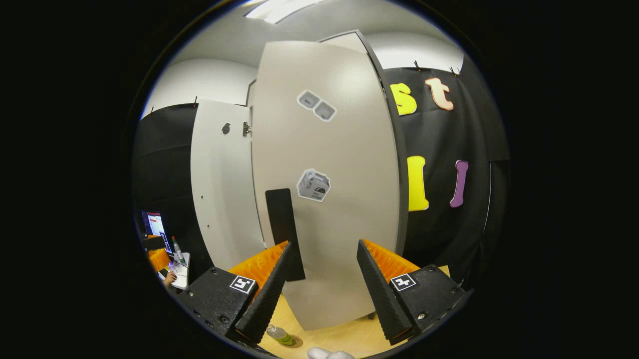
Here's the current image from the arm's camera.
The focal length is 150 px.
How far does point x=344, y=145 lie from the point of view of this shot?
[A] 23.7 in
[B] 11.0 in
B
distance camera point x=360, y=126
[A] 10.7 in
[B] 21.6 in
[C] 5.3 in
[D] 2.6 in
A
When you look at this picture and think about how far things are from the camera, which would you say is nearer, point x=235, y=252 or point x=342, y=81?
[A] point x=235, y=252
[B] point x=342, y=81
B
